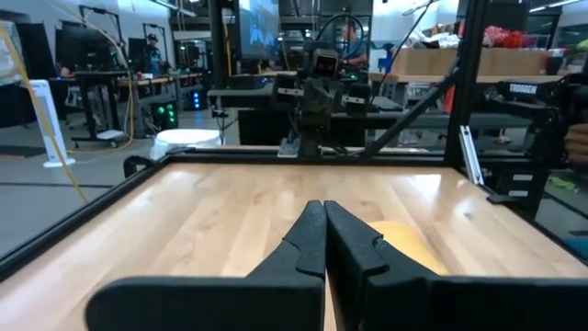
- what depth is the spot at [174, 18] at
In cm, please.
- 465.9 cm.
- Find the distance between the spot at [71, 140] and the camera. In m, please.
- Somewhere near 3.578 m.
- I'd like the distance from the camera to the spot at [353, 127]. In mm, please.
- 932 mm.
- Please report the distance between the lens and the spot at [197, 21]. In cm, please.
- Roughly 462.4 cm from the viewpoint.
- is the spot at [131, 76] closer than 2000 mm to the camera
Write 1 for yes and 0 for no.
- 0
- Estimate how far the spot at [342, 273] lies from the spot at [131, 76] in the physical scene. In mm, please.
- Approximately 4094 mm.
